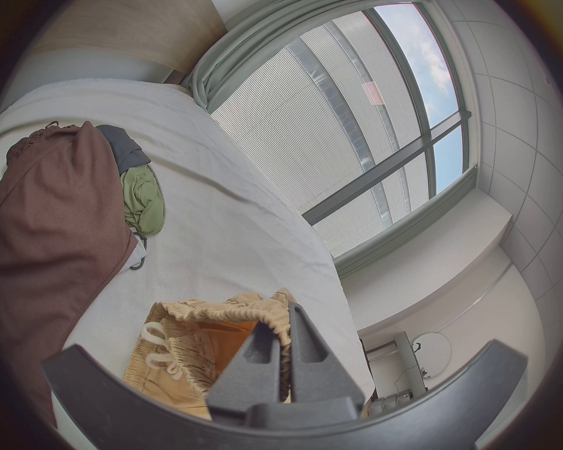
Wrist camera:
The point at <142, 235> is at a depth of 21.4cm.
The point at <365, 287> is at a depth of 179.1cm.
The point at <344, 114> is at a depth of 102.0cm.
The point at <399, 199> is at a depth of 148.2cm.
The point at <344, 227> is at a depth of 163.5cm.
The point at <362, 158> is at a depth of 128.4cm.
